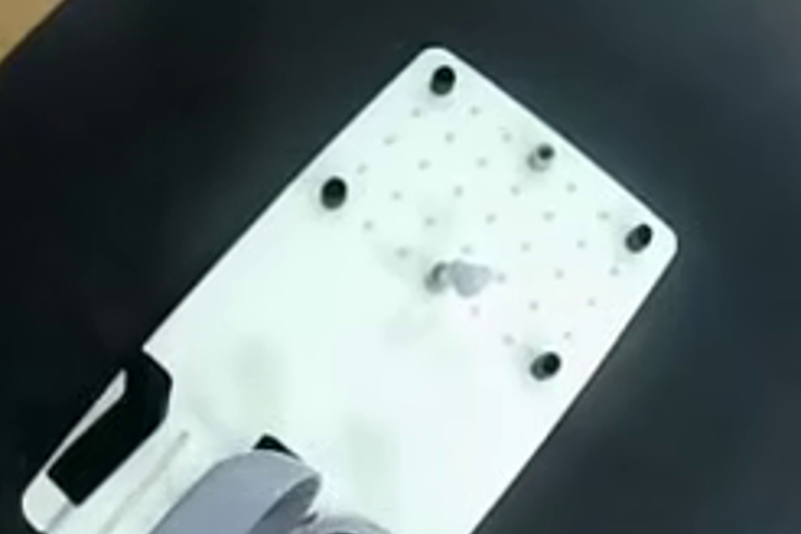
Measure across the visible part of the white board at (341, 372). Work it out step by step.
True span ≈ 16.1 cm
Endpoints: (213, 267), (498, 500)
Apparent span = √((498 − 213)² + (500 − 267)²) = 368 px
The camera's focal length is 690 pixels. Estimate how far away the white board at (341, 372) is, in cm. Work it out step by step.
Depth = focal length × true span / apparent span = 690 × 16.1 / 368 = 30.2 cm
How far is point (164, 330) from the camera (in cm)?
29.0
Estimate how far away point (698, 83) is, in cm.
34.3
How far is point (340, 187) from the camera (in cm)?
29.9
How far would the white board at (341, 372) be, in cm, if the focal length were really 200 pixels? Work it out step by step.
Depth = focal length × true span / apparent span = 200 × 16.1 / 368 = 8.8 cm
